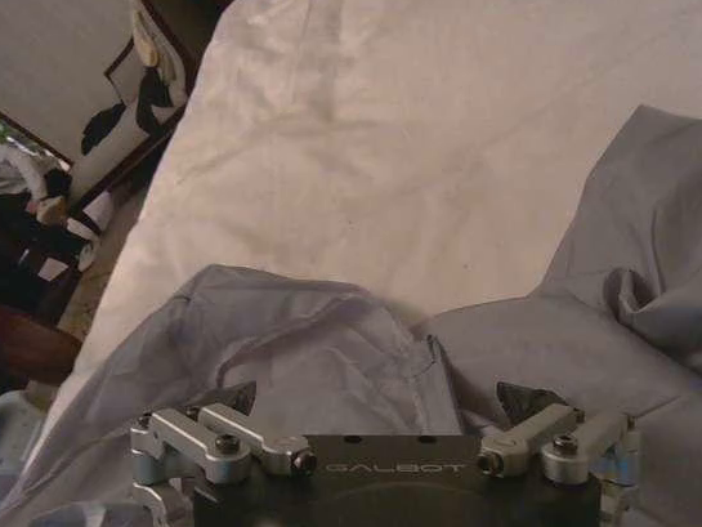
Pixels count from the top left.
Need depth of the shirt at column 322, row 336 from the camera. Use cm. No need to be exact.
37 cm
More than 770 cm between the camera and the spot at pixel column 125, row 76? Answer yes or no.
no
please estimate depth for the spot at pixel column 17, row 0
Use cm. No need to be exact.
339 cm
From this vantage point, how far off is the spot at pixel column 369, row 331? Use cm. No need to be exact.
34 cm
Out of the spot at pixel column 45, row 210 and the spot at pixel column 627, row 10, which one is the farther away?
the spot at pixel column 45, row 210
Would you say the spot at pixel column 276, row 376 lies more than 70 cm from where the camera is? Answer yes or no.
no
